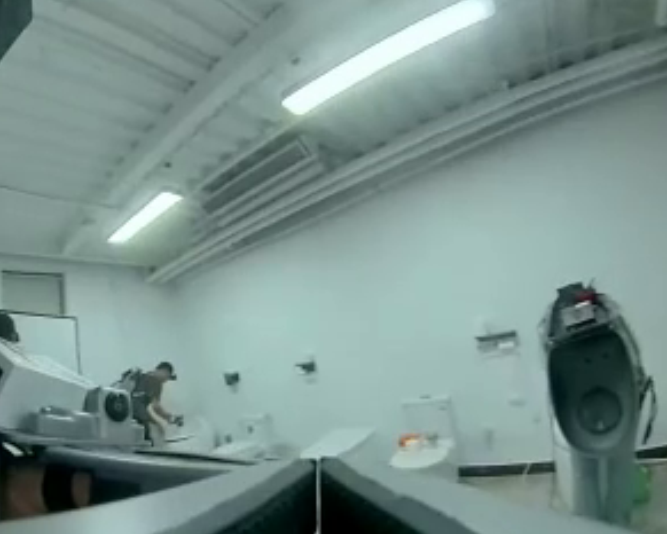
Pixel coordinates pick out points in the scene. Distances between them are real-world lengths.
The spot at (289, 273) lies at a distance from the spot at (454, 99) of about two hundred twenty-four centimetres.
The distance between the camera and the spot at (289, 273) comes out to three hundred sixty centimetres.
In camera coordinates, the spot at (457, 294) has a depth of two hundred sixty-three centimetres.
A straight line from the spot at (228, 269) to the spot at (301, 214) would be one hundred twenty-eight centimetres long.
